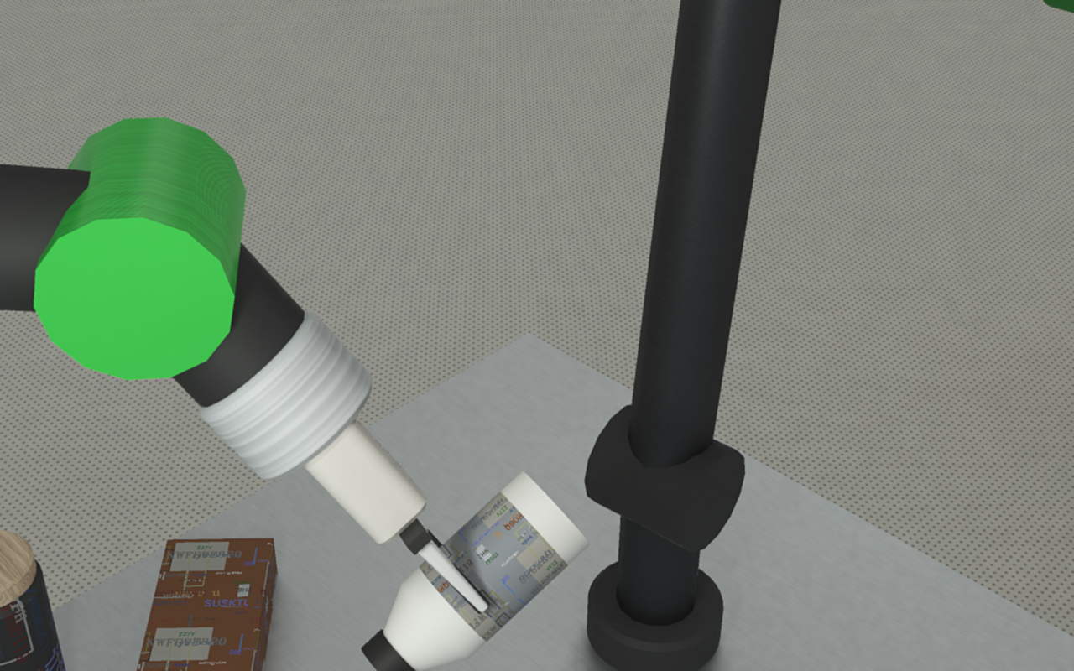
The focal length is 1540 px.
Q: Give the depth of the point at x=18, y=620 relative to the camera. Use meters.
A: Roughly 0.94 m.
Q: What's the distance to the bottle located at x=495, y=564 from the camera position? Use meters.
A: Roughly 0.73 m.
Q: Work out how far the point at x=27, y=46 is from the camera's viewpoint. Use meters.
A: Roughly 3.98 m.
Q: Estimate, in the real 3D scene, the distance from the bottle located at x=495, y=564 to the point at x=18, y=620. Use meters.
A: Roughly 0.36 m.
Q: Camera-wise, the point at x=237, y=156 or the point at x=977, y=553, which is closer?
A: The point at x=977, y=553.
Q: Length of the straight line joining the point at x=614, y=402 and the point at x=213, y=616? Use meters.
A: Roughly 0.41 m.
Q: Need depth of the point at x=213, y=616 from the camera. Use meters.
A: Roughly 1.05 m.
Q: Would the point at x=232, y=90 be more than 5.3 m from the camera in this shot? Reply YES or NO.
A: NO.
